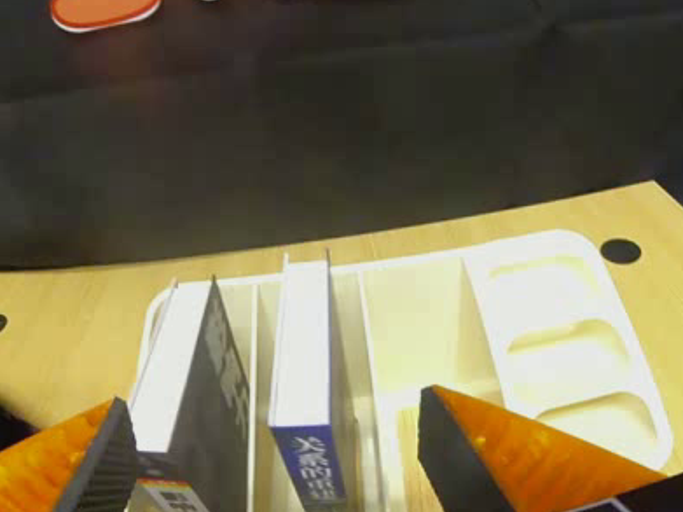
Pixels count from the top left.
Q1. Please report the distance between the lens and the point at [441, 208].
A1. 73.2 cm.

Q2. Give me the range from the camera to the point at [446, 27].
A2. 53.9 cm.

Q3. When you look at this photo, can you tell me which of the two, the point at [545, 507] or the point at [420, 292], is positioned farther away from the camera that took it?
A3. The point at [420, 292].

Q4. Estimate depth: the point at [664, 338].
A4. 56.3 cm.

Q5. Estimate the distance that separates the point at [446, 27] and the point at [545, 507].
A5. 55.1 cm.

Q6. Report the point-to-point distance between the point at [420, 292] and the point at [264, 21].
A6. 33.4 cm.

Q7. Is the point at [264, 21] more distant from the camera than 120 cm? Reply YES or NO.
A7. NO.

Q8. How far is the point at [664, 338] to the point at [441, 208]?
A8. 34.8 cm.

